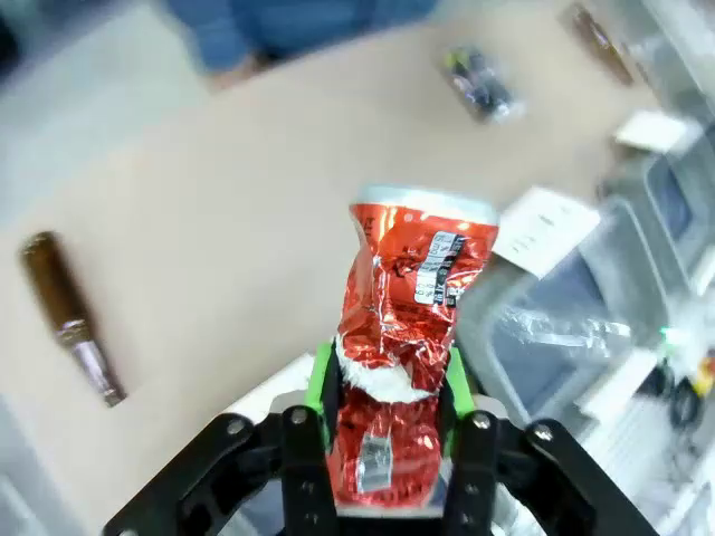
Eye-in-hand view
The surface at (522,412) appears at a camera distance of 37.7 cm.
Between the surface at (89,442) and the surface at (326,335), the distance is 30.5 cm.
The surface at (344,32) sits 49.3 cm from the camera.
